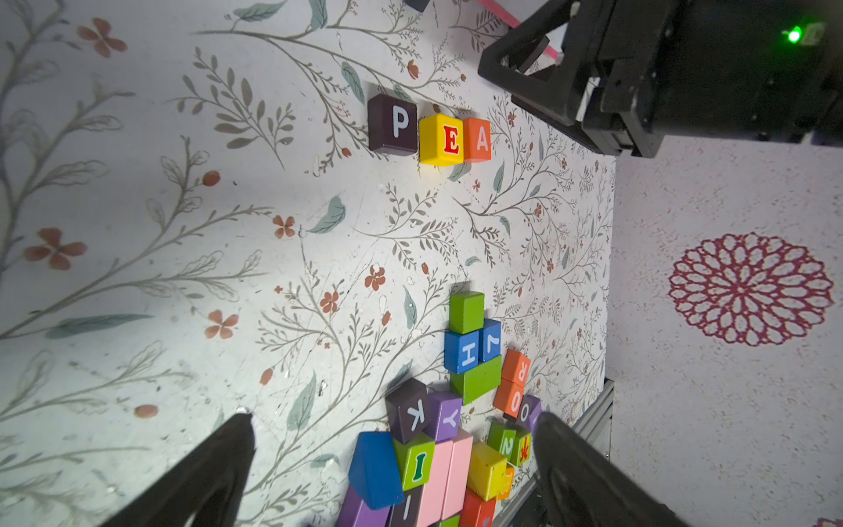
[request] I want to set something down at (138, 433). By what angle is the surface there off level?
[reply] 0°
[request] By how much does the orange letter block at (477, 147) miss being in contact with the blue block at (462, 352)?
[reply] 131 millimeters
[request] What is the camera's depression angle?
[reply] 47°
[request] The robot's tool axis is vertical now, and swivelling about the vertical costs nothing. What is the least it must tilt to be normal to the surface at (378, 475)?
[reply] 43°
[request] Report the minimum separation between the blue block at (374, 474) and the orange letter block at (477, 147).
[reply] 199 millimeters
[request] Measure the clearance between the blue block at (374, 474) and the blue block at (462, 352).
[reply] 69 millimeters
